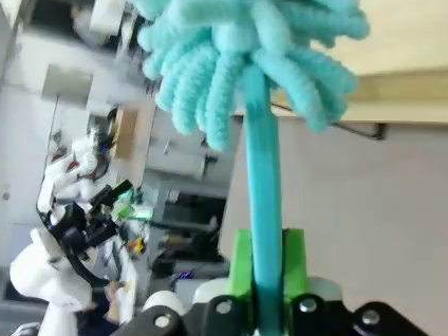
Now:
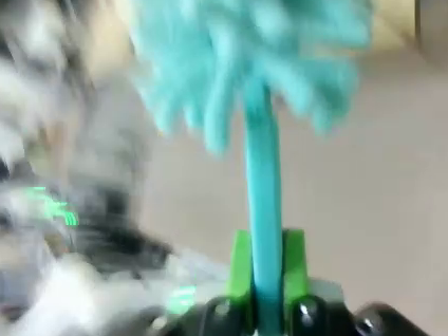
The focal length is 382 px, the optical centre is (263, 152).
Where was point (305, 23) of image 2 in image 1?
moved
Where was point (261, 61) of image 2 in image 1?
moved
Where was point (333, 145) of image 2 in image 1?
[443, 221]
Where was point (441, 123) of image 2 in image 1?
out of view
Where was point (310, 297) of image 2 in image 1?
on the gripper
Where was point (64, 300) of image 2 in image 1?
out of view
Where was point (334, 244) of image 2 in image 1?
[433, 322]
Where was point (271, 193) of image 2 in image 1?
moved
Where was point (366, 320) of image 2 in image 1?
on the gripper
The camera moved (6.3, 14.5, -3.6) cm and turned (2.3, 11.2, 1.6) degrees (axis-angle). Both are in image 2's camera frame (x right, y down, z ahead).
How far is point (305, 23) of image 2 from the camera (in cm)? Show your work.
In image 1: it moved, so can't triangulate
Estimated depth ≈ 9.3 cm
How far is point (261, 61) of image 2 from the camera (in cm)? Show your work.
In image 1: it moved, so can't triangulate
Estimated depth ≈ 9.6 cm
